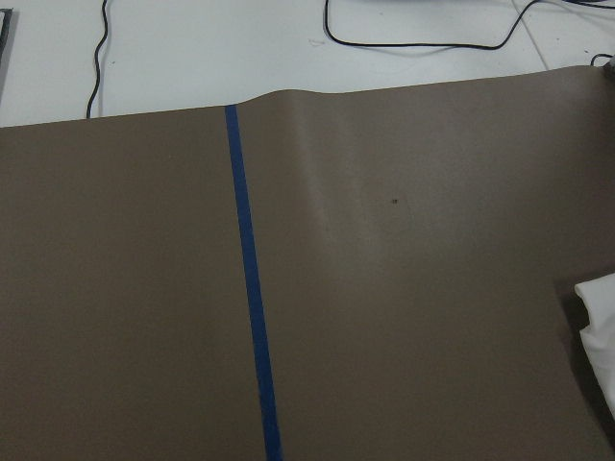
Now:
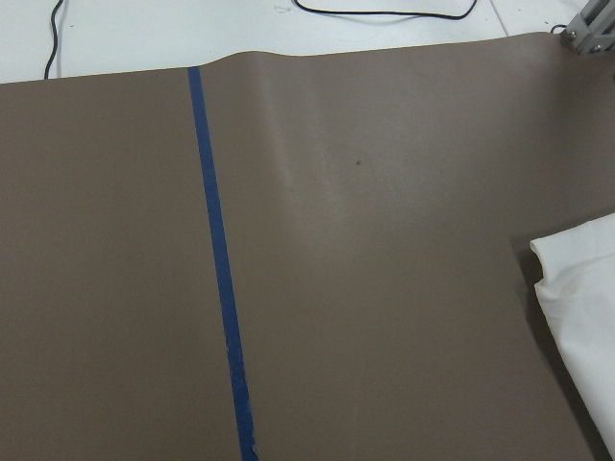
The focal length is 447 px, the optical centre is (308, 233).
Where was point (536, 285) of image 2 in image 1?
[582, 332]
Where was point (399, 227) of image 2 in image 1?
[436, 268]
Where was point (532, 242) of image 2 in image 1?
[577, 286]
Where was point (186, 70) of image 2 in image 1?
[224, 109]
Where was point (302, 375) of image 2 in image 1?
[335, 422]
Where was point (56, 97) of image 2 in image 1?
[98, 136]
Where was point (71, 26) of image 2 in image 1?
[113, 62]
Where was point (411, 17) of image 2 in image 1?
[446, 48]
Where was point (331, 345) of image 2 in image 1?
[365, 391]
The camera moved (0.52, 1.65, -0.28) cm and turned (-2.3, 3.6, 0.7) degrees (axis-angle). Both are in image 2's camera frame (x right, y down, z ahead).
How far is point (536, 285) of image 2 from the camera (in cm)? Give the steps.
In image 1: (582, 332)
Lens distortion: small
Corrected for the turn = (582, 332) rotated by (2.3, -3.6, -0.7) degrees = (544, 307)
Parallax in y = 307 − 285 = 22 px
Pixels from centre = 307 − 233 = 74 px
Depth = (focal length × move down − pixels from centre × move ahead) ÷ parallax = (447 × 1.65 − 74 × (-0.28)) ÷ 22 = (737.55 − (-20.72)) ÷ 22 = 758.27 ÷ 22 = 34.5 cm
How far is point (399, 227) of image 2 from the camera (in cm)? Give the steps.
In image 1: (436, 268)
Lens distortion: small
Corrected for the turn = (436, 268) rotated by (2.3, -3.6, -0.7) degrees = (406, 248)
Parallax in y = 248 − 227 = 21 px
Pixels from centre = 248 − 233 = 15 px
Depth = (focal length × move down − pixels from centre × move ahead) ÷ parallax = (447 × 1.65 − 15 × (-0.28)) ÷ 21 = (737.55 − (-4.2)) ÷ 21 = 741.75 ÷ 21 = 35.3 cm
